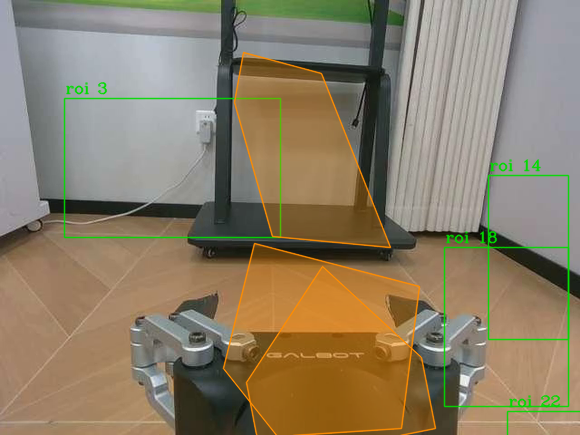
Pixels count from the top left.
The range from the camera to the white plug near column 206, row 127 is 1350 millimeters.
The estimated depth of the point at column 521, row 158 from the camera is 1198 millimeters.
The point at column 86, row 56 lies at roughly 1295 millimeters from the camera.
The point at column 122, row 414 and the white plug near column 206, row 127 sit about 1053 millimeters from each other.
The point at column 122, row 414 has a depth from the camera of 516 millimeters.
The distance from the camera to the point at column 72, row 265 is 988 millimeters.
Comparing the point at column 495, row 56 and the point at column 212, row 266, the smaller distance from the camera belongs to the point at column 212, row 266.
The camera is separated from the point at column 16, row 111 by 1060 millimeters.
